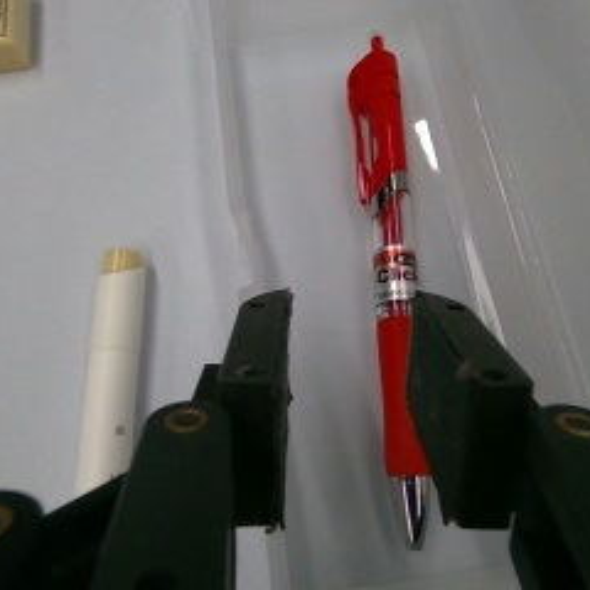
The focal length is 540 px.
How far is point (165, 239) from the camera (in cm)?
15.7
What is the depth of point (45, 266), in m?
0.155
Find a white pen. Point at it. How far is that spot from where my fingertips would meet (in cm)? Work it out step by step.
Where the fingertips would meet: pixel (339, 326), depth ≈ 11.2 cm
White pen: pixel (106, 426), depth ≈ 13.0 cm
Forward = object depth − fingertip depth = 13.0 − 11.2 = 1.8 cm
Right of the fingertips ≈ -5.5 cm
Down from the fingertips ≈ 2.6 cm
Straight-line distance = √(forward² + right² + down²) = √(1.8² + (-5.5)² + 2.6²) = 6.3 cm
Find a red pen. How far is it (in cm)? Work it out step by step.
Position in the image: (374, 97)
Edge pixels: (370, 53), (416, 547)
Size in pixels = √((416 − 370)² + (547 − 53)²) = 496 px
Real size ≈ 13.9 cm
Depth = focal length × real size / size in pixels = 540 × 13.9 / 496 = 15.1 cm
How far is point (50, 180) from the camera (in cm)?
16.5
